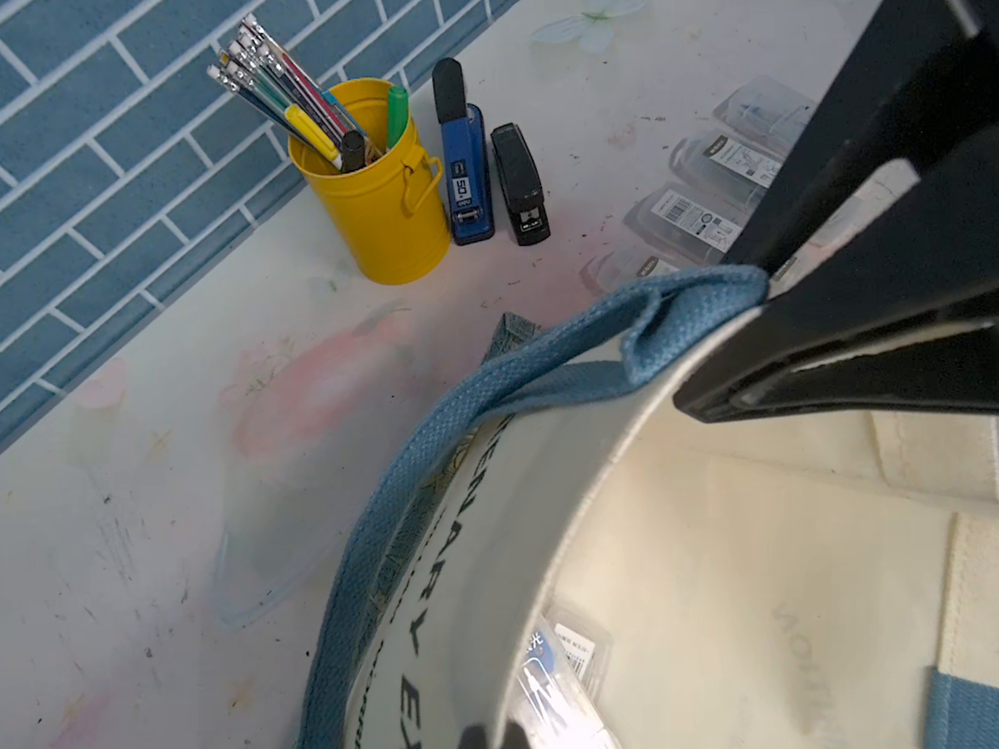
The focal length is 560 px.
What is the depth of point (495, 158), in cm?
48.3
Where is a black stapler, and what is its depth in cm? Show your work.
Position in the image: (519, 186)
Endpoints: (504, 125), (537, 244)
Size in pixels = sqrt((537 - 504)^2 + (244 - 125)^2) = 123 px
Real size: about 10.3 cm
Distance = focal length * real size / size in pixels = 560 * 10.3 / 123 = 46.9 cm
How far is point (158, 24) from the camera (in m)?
0.430
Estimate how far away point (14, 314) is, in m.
0.485
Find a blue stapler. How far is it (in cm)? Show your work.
Position in the image: (468, 173)
Endpoints: (452, 58), (474, 243)
Size in pixels = sqrt((474 - 452)^2 + (243 - 58)^2) = 186 px
Real size: about 15.7 cm
Distance = focal length * real size / size in pixels = 560 * 15.7 / 186 = 47.3 cm
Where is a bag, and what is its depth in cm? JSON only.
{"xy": [750, 615], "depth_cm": 23.9}
